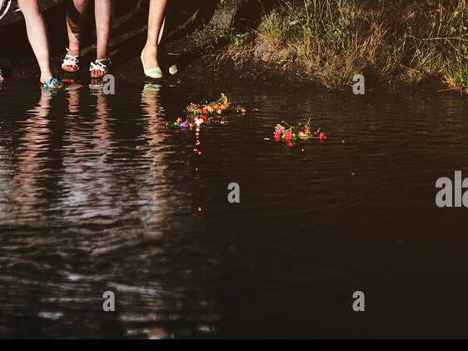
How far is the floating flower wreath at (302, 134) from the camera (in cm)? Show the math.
Endpoints: (273, 135), (325, 133)
Actual span ≈ 33.6 cm
Apparent span = sqrt((325 - 273)^2 + (135 - 133)^2) = 52 px
Focal length ≈ 1310 px
Depth = focal length * actual span / apparent span = 1310 * 33.6 / 52 = 846.5 cm
